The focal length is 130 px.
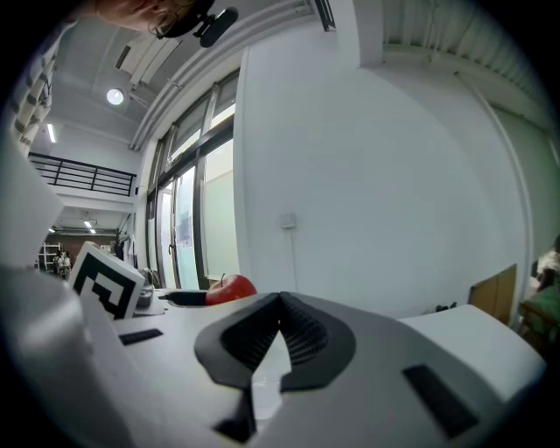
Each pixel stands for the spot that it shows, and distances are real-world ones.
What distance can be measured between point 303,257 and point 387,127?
2.878ft

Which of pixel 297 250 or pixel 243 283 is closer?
pixel 243 283

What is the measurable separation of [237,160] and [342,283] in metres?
1.035

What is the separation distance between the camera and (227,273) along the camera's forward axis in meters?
1.321

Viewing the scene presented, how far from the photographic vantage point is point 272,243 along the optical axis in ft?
2.480

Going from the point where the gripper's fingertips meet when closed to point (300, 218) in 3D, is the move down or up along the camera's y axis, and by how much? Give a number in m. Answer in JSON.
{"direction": "up", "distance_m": 0.088}

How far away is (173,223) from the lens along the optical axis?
176.5 centimetres

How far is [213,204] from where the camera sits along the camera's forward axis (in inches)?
57.27

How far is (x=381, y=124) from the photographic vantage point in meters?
0.531

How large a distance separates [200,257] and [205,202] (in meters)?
0.690

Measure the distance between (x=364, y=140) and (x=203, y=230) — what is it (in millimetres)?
1766

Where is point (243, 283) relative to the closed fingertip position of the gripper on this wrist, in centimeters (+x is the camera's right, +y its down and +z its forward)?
(-4.6, 2.9, 6.8)

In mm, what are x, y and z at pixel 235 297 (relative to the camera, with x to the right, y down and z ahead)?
(-58, 92, 151)

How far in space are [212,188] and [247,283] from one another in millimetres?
1619

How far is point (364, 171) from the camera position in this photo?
1.889 feet

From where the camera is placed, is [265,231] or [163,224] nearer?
[265,231]

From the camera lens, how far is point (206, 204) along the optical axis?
4.952 ft

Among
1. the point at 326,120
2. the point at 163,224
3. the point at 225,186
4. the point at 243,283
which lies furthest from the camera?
the point at 163,224

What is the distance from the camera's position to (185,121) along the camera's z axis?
2199mm

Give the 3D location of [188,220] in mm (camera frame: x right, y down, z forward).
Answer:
(-1282, -66, 1611)

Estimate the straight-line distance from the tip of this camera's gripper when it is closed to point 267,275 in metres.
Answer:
0.702

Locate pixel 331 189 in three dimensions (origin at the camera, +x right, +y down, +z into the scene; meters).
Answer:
(0.254, -0.181, 0.641)

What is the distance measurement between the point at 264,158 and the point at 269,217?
39.3 cm

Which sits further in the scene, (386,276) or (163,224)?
(163,224)

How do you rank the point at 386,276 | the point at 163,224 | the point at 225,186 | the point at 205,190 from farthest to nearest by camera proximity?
1. the point at 163,224
2. the point at 205,190
3. the point at 225,186
4. the point at 386,276

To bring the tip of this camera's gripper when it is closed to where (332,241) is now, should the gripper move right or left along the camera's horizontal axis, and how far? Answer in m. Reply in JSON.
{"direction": "right", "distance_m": 0.257}

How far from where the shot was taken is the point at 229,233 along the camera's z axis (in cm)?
131.4
